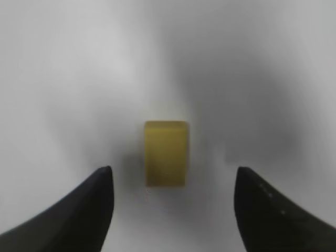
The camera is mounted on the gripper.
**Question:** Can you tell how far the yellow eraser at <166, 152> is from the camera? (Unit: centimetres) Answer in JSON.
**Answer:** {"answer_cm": 12.9}

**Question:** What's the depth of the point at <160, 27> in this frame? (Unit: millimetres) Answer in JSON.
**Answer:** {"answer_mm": 123}

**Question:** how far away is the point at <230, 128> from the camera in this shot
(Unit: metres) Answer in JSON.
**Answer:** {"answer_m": 0.138}

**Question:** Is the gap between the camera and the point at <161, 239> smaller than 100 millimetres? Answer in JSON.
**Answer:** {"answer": false}

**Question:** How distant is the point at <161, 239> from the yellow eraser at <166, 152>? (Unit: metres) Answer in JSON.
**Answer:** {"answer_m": 0.065}

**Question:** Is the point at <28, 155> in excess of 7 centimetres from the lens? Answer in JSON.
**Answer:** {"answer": true}

